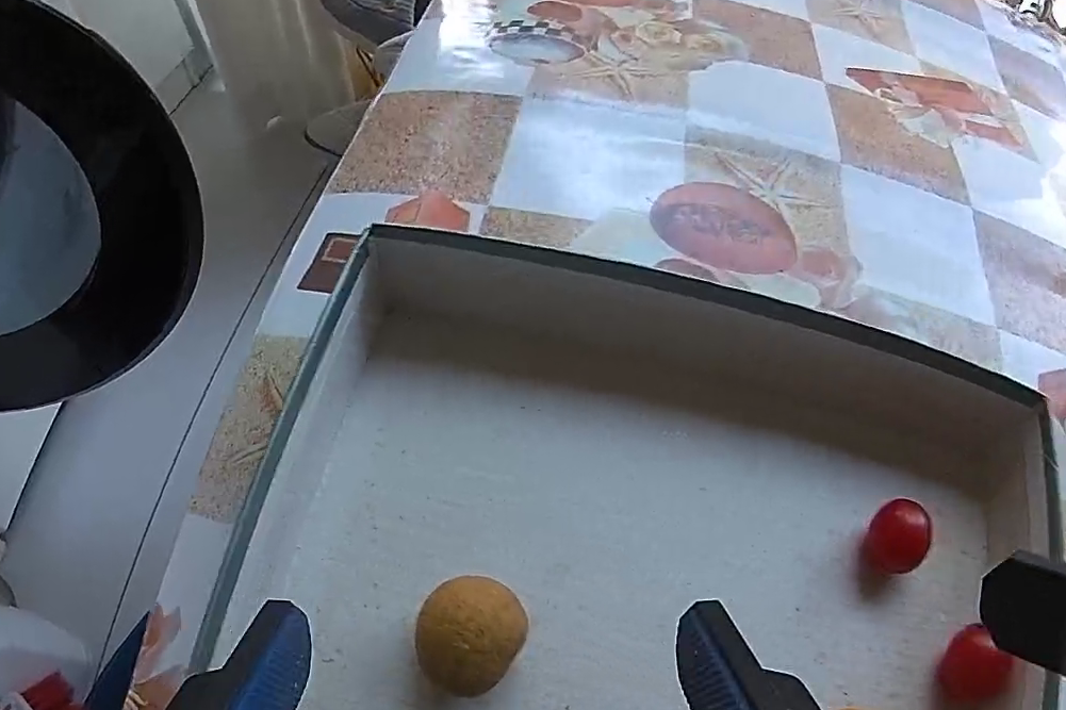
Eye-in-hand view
Query: Determine the physical width of the round yellow-brown fruit at pixel (472, 626).
A: 5.0cm
B: 10.5cm
C: 2.4cm
Result: C: 2.4cm
Query: The red cherry tomato at pixel (898, 535) — depth?
A: 39.7cm
B: 15.0cm
C: 24.4cm
D: 9.2cm
Result: B: 15.0cm
Query: Compare the white tray with the round yellow-brown fruit at pixel (472, 626): which one is closer to the camera?
A: the white tray
B: the round yellow-brown fruit
Result: B: the round yellow-brown fruit
